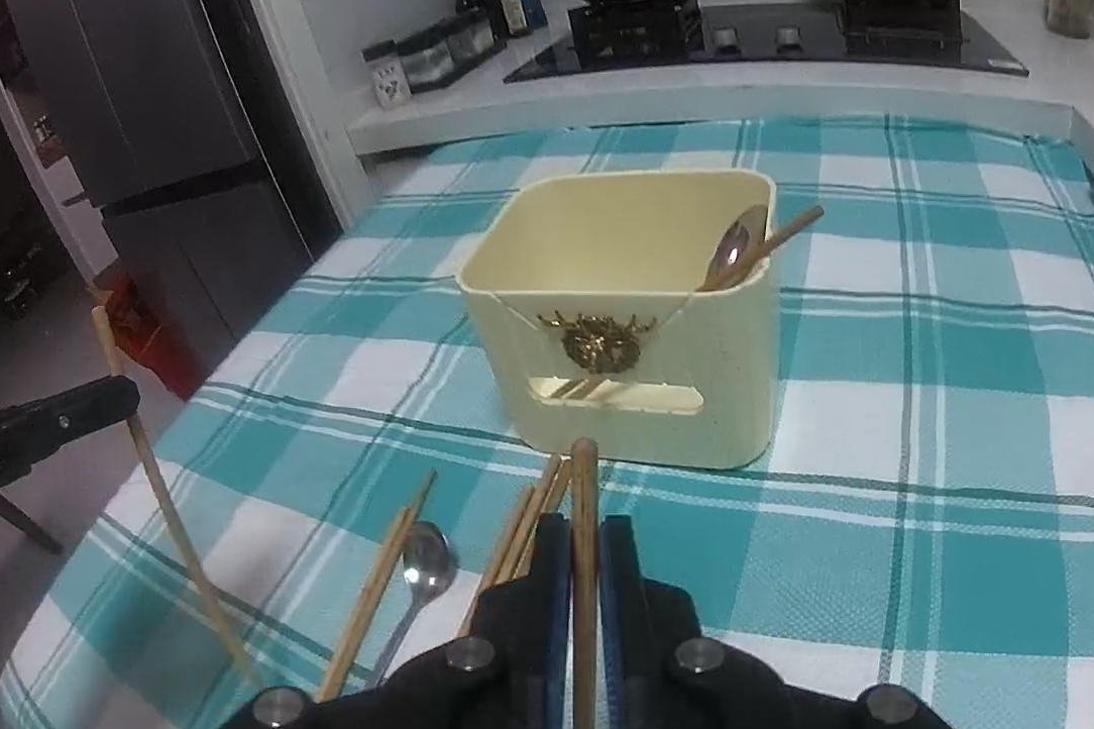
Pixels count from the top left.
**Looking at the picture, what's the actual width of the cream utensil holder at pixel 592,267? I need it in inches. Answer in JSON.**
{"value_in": 6.0}

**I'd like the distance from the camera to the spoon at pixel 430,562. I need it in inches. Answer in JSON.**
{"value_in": 12.4}

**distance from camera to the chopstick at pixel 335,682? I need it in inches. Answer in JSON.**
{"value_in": 11.2}

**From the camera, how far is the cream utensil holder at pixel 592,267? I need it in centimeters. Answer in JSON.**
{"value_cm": 41.6}

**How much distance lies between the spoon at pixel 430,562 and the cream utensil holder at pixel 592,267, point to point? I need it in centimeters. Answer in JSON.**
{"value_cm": 21.8}

